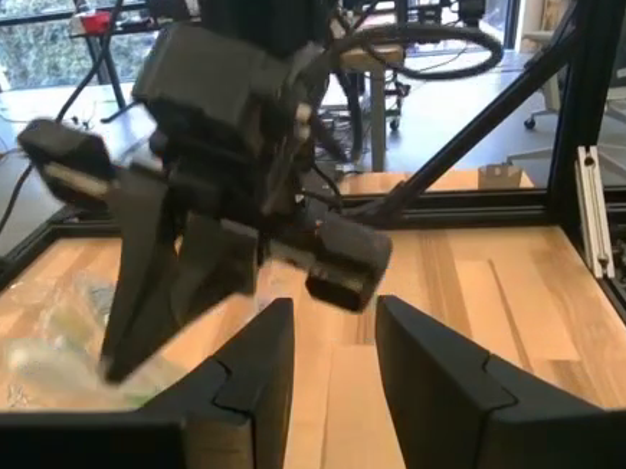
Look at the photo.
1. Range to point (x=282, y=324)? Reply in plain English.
Point (x=282, y=324) sits about 8.8 centimeters away.
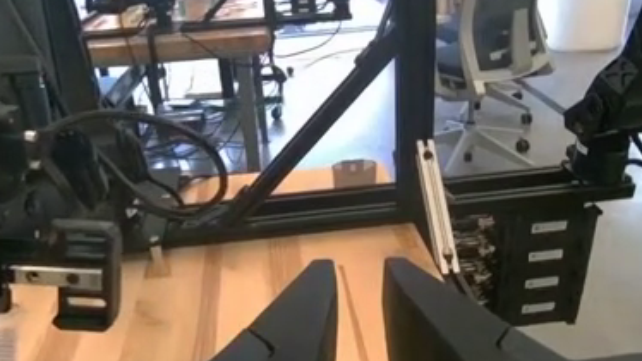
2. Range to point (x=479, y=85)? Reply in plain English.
Point (x=479, y=85) sits about 221.5 centimeters away.
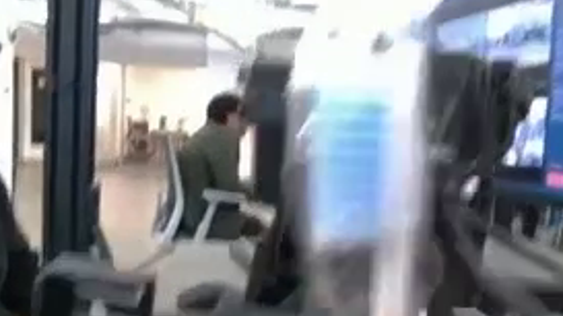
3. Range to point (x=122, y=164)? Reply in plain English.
Point (x=122, y=164) sits about 488.7 centimeters away.
